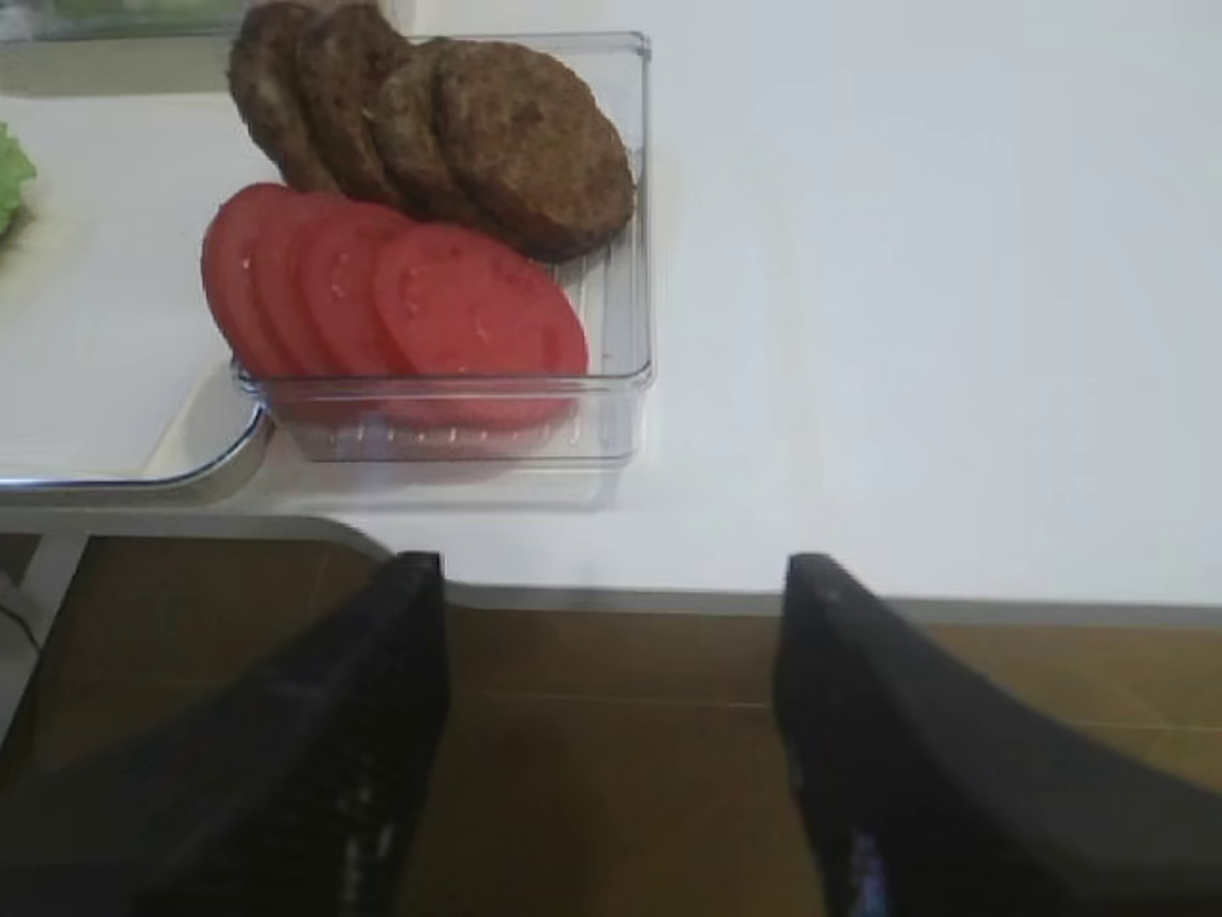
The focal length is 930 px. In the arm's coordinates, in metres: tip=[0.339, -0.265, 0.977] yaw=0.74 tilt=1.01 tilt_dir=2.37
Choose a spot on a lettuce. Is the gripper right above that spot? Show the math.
Lettuce: at (14, 167)
Going straight down, the gripper lands at: (663, 870)
Gap right in the image ≈ -0.262 m
Gap up in the image ≈ 0.268 m
Image right, in the arm's axes = (cos(yaw), sin(yaw)) = (cos(0.74), sin(0.74)) = (0.738, 0.674)
Image up, in the arm's axes = (-sin(yaw), cos(yaw)) = (-0.674, 0.738)
Move = gap right * image right + gap up * image up = -0.262 * (0.738, 0.674) + 0.268 * (-0.674, 0.738) = (-0.374, 0.021) m
New position = tip + move = (0.339, -0.265) + (-0.374, 0.021) = (-0.035, -0.244) m
Length of the move = sqrt((-0.374)^2 + 0.021^2) = 0.375 m
Lined up (within 0.02 m)? 0.375 >= 0.02, so no
